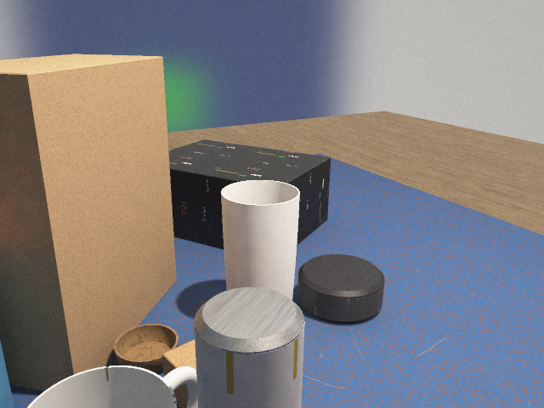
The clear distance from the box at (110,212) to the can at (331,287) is 13 centimetres.
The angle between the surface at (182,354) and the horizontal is 0°.
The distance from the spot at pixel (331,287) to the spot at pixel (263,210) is 11 centimetres.
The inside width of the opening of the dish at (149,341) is 5 centimetres.
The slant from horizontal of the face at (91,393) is 90°.
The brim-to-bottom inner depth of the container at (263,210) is 12 centimetres.
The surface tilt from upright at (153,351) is 90°.
